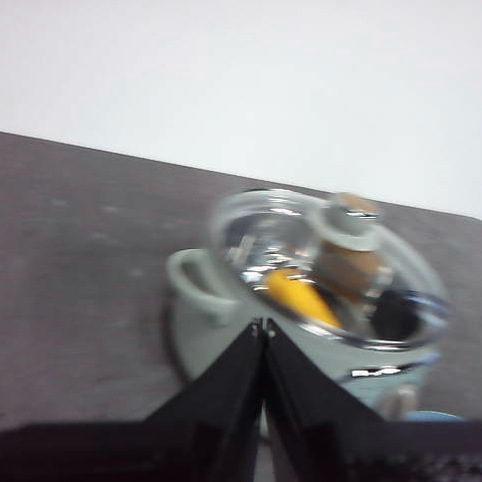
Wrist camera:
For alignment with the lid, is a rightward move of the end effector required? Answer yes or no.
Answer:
Yes
